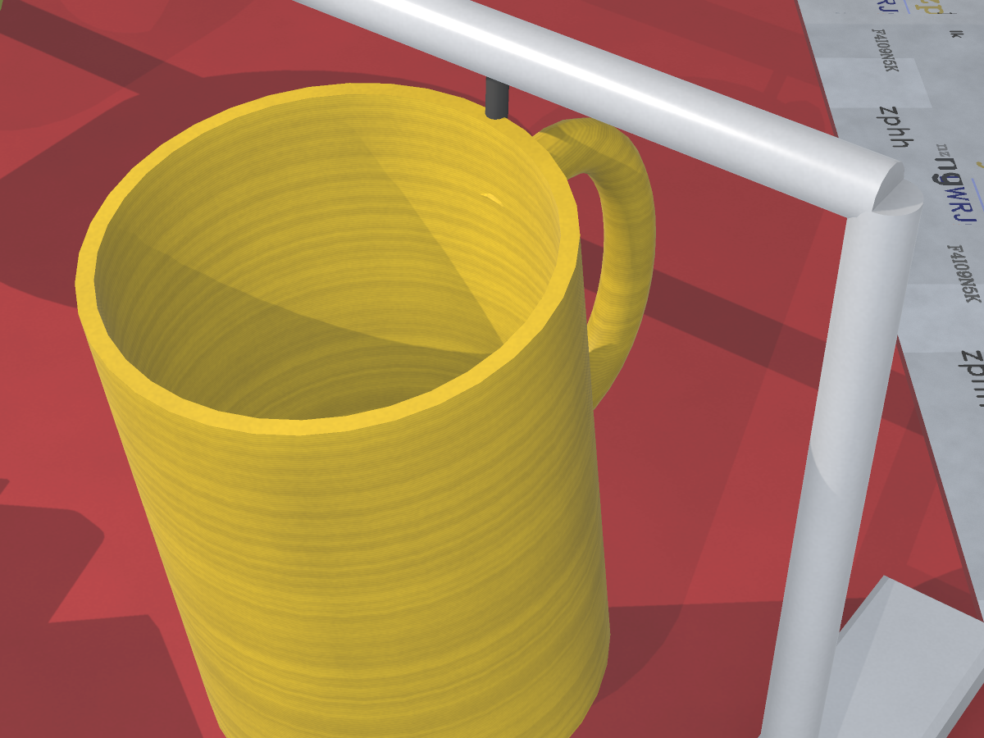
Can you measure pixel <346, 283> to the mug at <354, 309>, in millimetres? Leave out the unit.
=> 7
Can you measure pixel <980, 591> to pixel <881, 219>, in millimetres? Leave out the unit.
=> 1300
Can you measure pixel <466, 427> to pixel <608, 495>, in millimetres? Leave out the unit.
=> 192
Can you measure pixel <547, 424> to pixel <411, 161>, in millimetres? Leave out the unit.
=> 62
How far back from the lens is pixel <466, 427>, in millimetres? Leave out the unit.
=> 297
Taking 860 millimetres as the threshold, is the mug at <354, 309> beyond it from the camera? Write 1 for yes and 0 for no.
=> 0
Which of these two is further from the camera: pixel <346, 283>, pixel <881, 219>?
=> pixel <346, 283>
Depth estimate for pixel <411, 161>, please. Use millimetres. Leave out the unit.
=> 350
